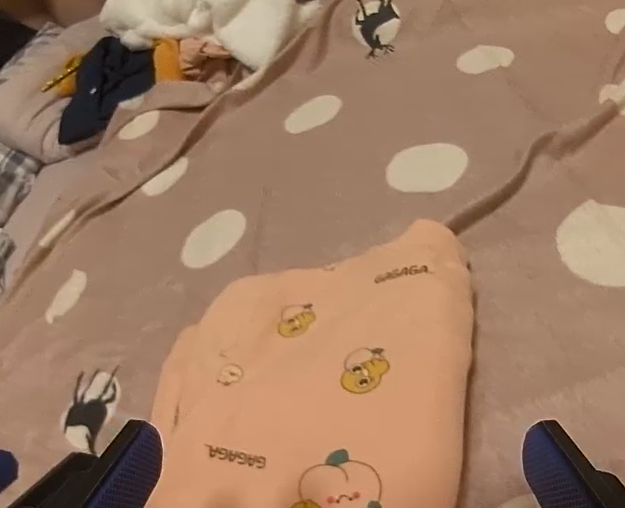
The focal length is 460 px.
1. What's the z-distance of the spot at (121, 232) from the camera in centimeters?
47 cm
2. What is the direct line distance between the spot at (316, 418) and the spot at (357, 492) in centimeters?
4 cm
3. In terms of distance from the camera, does the spot at (185, 155) exceed the spot at (131, 362)? (Y/N)
Y
